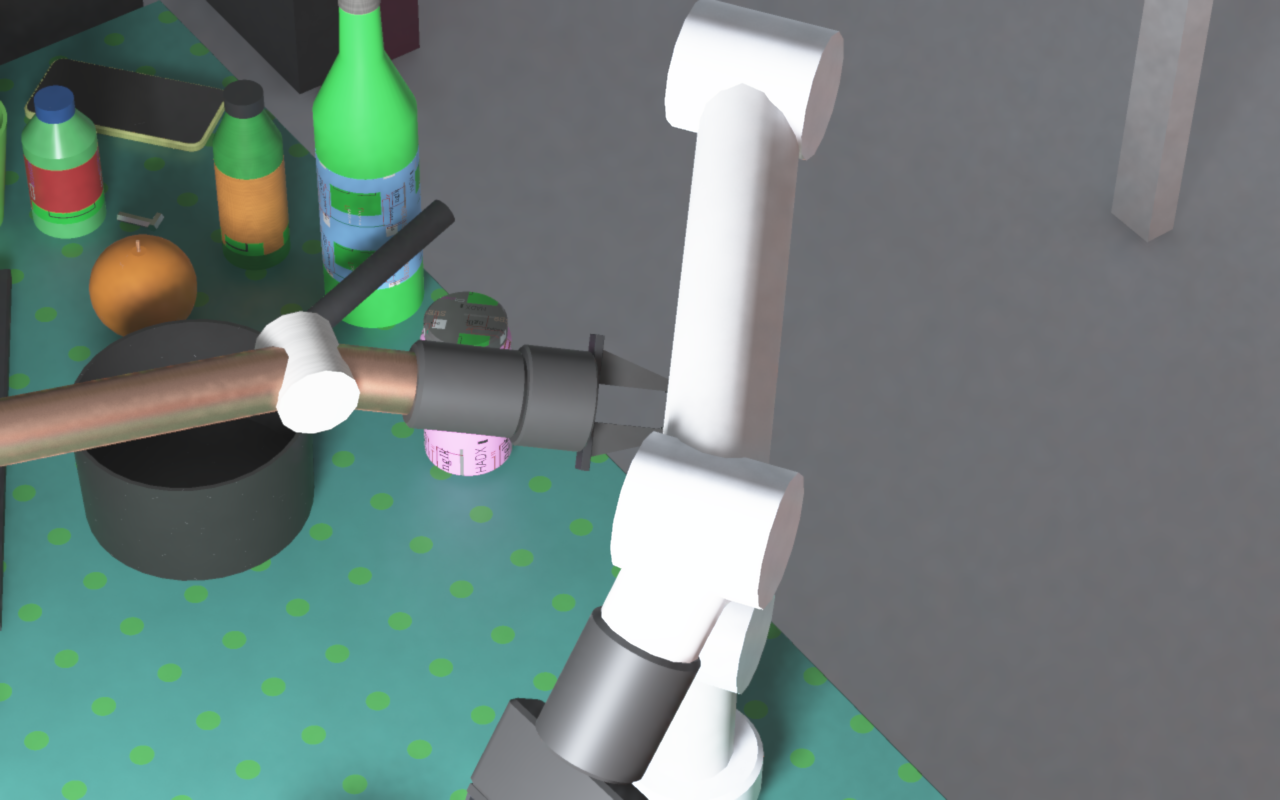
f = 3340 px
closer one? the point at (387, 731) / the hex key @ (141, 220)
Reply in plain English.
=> The point at (387, 731), it seems.
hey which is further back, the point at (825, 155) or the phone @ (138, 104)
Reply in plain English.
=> The point at (825, 155) is the more distant one.
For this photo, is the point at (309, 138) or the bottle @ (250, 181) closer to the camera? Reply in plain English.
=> The bottle @ (250, 181) is closer.
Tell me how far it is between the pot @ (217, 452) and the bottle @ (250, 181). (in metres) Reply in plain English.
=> Close to 0.22 m.
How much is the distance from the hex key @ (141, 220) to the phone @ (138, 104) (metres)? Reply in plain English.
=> They're about 0.14 m apart.
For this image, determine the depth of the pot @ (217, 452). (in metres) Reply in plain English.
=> 2.44 m.
